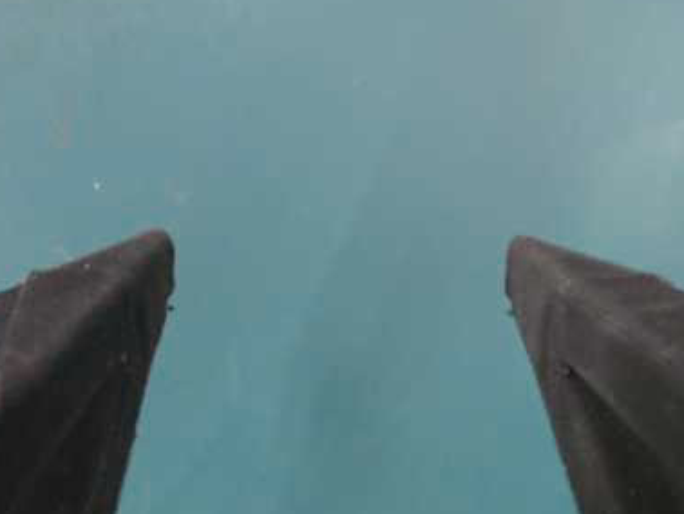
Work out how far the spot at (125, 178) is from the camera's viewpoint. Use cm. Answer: 20.8 centimetres
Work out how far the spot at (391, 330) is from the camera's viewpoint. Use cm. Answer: 21.4 centimetres
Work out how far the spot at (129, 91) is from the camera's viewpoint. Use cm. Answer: 21.1 centimetres
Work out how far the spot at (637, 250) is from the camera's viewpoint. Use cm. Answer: 22.8 centimetres
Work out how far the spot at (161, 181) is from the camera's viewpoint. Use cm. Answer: 21.0 centimetres
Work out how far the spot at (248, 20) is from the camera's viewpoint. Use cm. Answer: 21.9 centimetres
